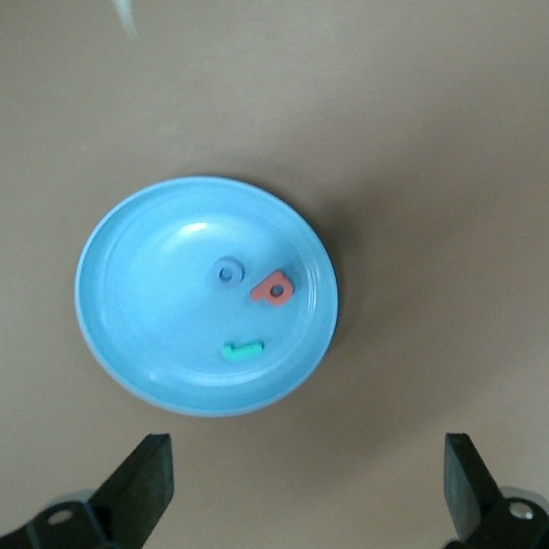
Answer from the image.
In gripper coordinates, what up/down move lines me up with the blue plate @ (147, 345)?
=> down by 20 millimeters
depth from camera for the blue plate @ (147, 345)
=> ~379 millimeters
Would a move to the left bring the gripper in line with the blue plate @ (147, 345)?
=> yes
